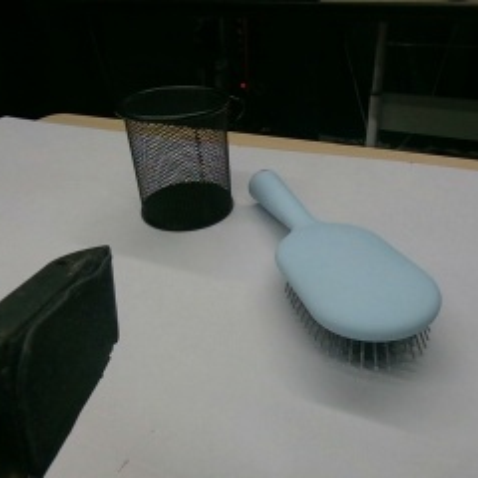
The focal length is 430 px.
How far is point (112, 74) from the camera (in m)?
1.61
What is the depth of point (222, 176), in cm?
35.9
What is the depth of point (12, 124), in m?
0.62
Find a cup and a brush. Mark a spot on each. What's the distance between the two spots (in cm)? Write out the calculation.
Cup: at (178, 168), depth ≈ 33.1 cm
Brush: at (345, 269), depth ≈ 24.4 cm
Offset in the image plane ≈ 13.2 cm
Depth offset = 33.1 − 24.4 = 8.7 cm
Straight-line distance = √(offset in the image plane² + depth offset²) = √(13.2² + 8.7²) = 15.8 cm
